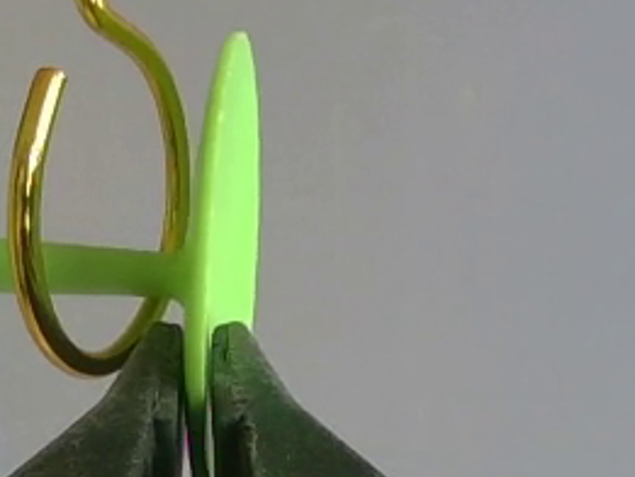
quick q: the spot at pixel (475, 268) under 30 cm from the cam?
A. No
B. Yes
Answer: A
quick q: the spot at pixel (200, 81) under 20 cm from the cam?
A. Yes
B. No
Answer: B
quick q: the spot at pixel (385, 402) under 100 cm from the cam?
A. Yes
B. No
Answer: A
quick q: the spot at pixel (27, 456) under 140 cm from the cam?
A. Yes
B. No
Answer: A
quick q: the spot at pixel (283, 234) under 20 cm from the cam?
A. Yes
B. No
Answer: B
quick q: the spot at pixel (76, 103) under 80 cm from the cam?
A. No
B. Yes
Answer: B
